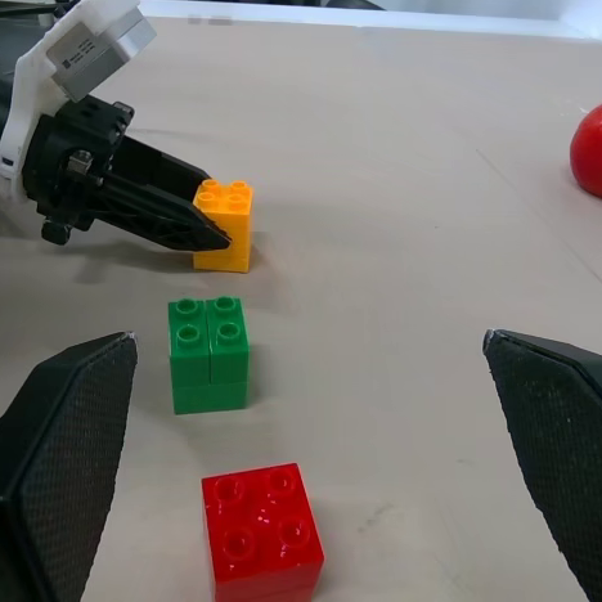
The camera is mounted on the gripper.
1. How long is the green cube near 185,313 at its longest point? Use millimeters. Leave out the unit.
35
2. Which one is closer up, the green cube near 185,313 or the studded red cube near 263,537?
studded red cube
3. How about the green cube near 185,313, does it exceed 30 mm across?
no
